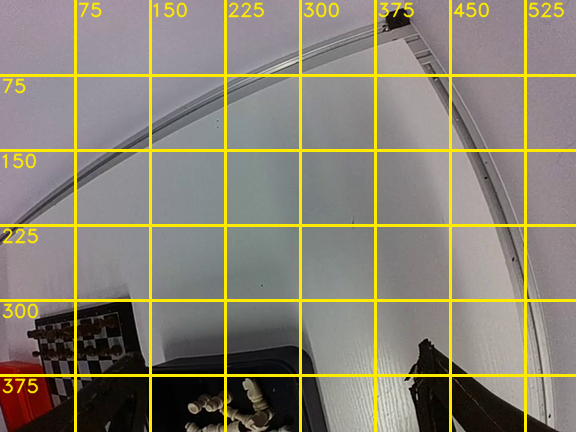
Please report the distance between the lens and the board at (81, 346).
37.4 cm
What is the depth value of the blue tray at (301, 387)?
23.3 cm
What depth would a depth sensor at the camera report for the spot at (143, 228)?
38.6 cm
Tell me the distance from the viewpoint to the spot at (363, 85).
32.2 cm
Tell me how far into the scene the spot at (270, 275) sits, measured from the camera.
31.8 cm
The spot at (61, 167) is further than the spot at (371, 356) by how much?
18.7 cm
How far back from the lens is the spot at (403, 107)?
30.2 cm
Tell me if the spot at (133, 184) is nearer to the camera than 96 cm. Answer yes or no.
yes
